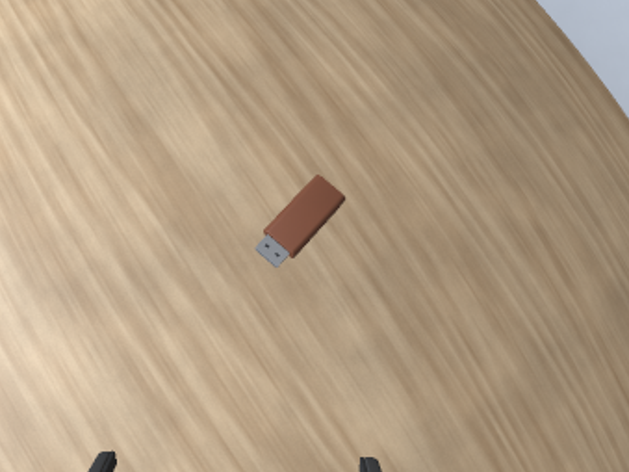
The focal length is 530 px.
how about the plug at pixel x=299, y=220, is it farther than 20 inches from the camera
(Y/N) N
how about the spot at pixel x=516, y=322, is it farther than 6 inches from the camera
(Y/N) Y
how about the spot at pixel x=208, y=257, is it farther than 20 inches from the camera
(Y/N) N
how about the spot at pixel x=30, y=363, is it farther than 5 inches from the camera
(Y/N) Y
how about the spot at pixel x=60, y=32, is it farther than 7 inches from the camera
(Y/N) Y
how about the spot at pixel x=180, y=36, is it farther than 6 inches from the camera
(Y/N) Y
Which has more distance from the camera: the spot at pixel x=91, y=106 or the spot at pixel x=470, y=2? the spot at pixel x=470, y=2
